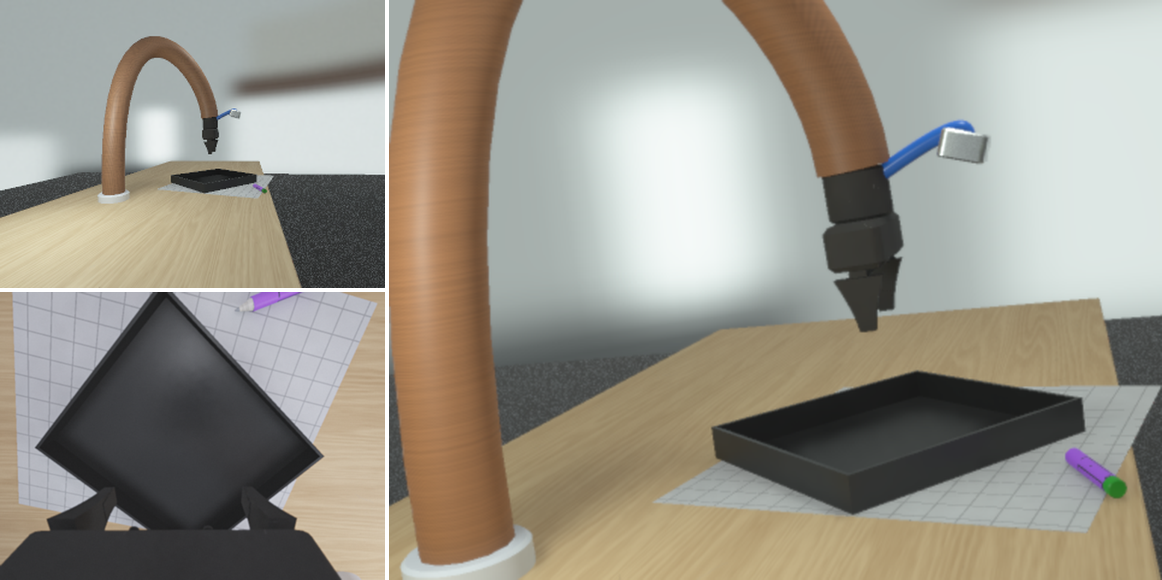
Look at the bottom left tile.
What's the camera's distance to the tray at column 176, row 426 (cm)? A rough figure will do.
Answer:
about 25 cm
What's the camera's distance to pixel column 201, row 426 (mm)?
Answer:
about 247 mm
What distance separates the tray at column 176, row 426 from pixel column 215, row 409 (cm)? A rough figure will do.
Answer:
about 5 cm
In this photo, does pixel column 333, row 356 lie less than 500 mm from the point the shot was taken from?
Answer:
yep
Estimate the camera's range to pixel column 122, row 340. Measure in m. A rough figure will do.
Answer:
about 0.20 m
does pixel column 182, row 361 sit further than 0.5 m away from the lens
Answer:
nope
